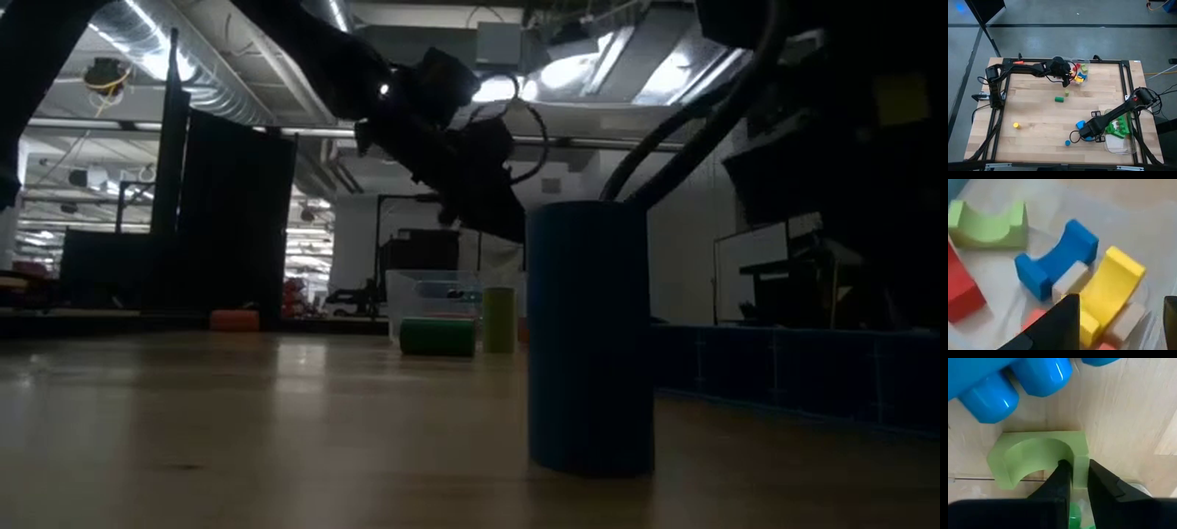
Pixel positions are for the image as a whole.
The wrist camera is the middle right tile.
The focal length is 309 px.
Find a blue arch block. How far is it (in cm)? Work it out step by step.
Pixel: (1054, 258)
Edge pixels: (1023, 285), (1090, 231)
Size in pixels = √((1090 - 1023)² + (285 - 231)²) = 86 px
True size ≈ 6.6 cm
Depth = focal length · true size / size in pixels = 309 · 6.6 / 86 = 23.7 cm
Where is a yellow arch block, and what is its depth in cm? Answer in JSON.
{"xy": [1109, 288], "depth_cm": 21.4}
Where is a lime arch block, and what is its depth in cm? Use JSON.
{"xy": [986, 225], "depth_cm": 26.0}
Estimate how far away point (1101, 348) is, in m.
0.192
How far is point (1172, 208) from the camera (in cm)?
31.3
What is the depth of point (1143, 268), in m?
0.210
